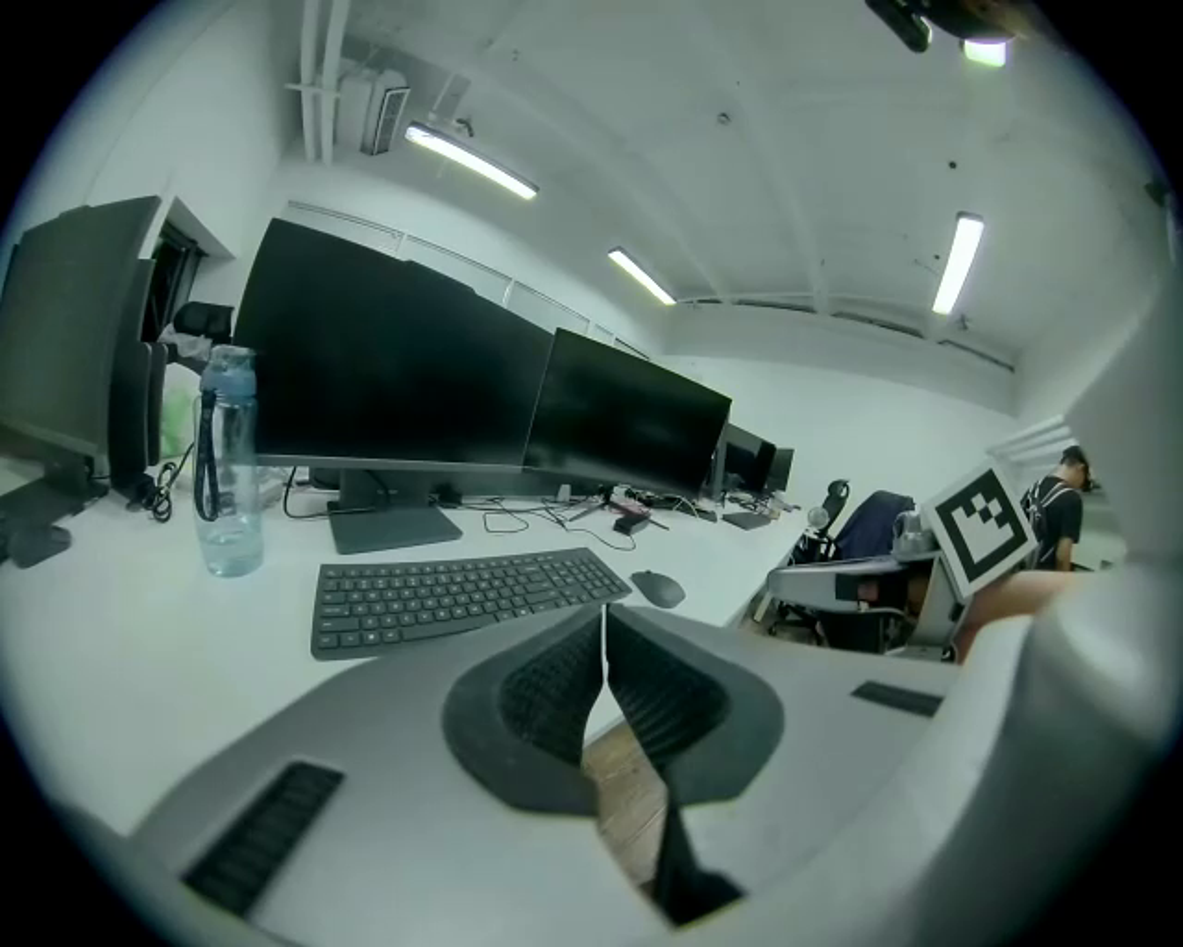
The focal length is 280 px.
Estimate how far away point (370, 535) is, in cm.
36.8
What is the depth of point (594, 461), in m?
0.761
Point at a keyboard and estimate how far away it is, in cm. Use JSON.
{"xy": [372, 609], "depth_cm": 22.9}
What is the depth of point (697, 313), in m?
4.118
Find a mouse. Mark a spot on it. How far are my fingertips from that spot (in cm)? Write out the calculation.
Where the fingertips would meet: at (615, 598), depth ≈ 11.0 cm
Mouse: at (662, 592), depth ≈ 44.6 cm
Forward = object depth - fingertip depth = 44.6 - 11.0 = 33.6 cm
Right of the fingertips ≈ 10.5 cm
Down from the fingertips ≈ 15.5 cm
Distance = √(forward² + right² + down²) = √(33.6² + 10.5² + 15.5²) = 38.5 cm
